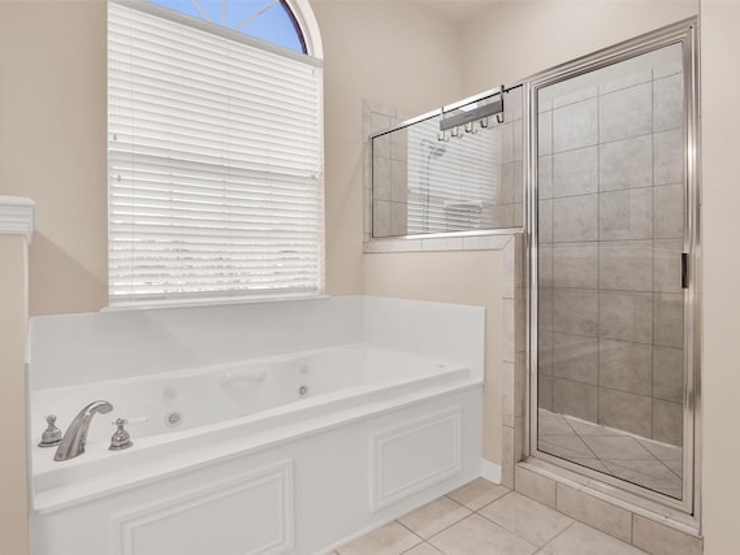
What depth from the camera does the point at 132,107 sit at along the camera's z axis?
2.28 meters

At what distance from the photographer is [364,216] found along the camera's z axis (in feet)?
10.5

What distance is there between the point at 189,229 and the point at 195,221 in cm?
6

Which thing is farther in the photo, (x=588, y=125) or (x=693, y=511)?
(x=588, y=125)

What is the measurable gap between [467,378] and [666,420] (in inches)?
36.1

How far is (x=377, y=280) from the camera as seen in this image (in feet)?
10.2

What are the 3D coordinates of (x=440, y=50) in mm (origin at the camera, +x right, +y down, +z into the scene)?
(578, -1866, 3605)

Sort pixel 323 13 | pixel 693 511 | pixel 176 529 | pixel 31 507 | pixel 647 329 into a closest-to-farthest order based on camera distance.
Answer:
pixel 31 507 < pixel 176 529 < pixel 693 511 < pixel 647 329 < pixel 323 13

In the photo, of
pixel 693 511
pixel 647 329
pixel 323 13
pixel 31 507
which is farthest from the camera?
pixel 323 13

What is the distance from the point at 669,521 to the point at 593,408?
0.63 m

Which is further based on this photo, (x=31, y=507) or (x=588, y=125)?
(x=588, y=125)

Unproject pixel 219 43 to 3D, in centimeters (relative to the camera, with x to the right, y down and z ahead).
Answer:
(-86, -133, 253)

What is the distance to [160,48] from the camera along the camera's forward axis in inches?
92.4

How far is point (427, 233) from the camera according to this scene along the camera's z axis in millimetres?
2794

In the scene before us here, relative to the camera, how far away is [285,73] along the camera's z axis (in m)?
2.79

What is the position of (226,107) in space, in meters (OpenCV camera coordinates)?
(-0.83, -0.99, 2.57)

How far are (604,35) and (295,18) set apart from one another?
6.57ft

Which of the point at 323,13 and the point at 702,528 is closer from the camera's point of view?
the point at 702,528

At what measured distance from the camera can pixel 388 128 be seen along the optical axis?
3146 millimetres

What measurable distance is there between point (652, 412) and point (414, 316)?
4.46 feet

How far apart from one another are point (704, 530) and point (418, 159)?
2.37 meters

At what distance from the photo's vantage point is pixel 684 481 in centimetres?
172

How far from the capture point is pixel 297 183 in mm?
2875
